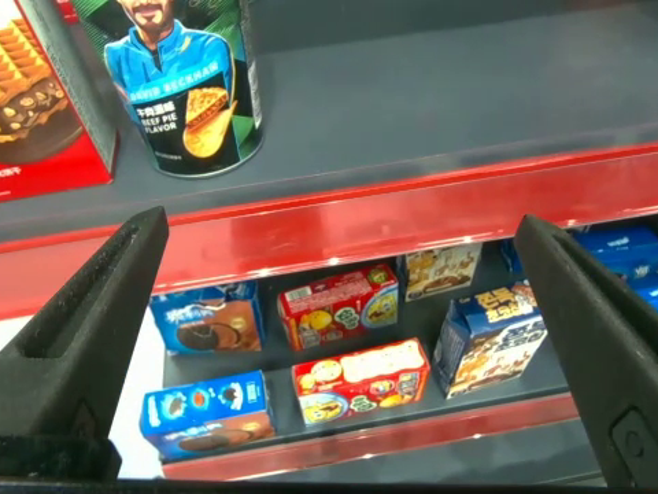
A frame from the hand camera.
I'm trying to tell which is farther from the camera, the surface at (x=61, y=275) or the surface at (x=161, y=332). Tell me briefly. The more distant is the surface at (x=161, y=332).
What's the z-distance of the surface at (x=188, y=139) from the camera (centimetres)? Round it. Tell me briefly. I'd say 21 cm.
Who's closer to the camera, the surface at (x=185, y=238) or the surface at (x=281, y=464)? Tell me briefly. The closer one is the surface at (x=185, y=238).
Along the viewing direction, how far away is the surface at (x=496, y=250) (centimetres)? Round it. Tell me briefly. 68 cm from the camera.
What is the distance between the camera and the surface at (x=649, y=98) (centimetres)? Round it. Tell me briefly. The camera is 27 cm from the surface at (x=649, y=98).
